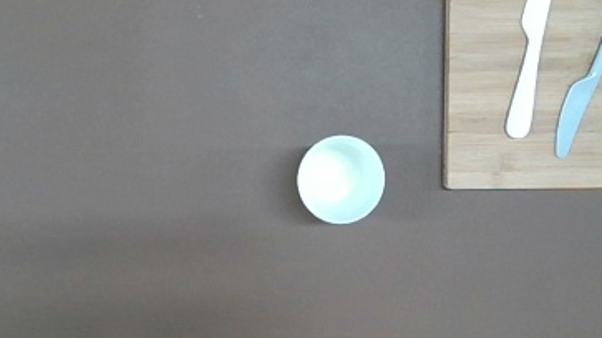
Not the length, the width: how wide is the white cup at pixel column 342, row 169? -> About 3.1 inches.
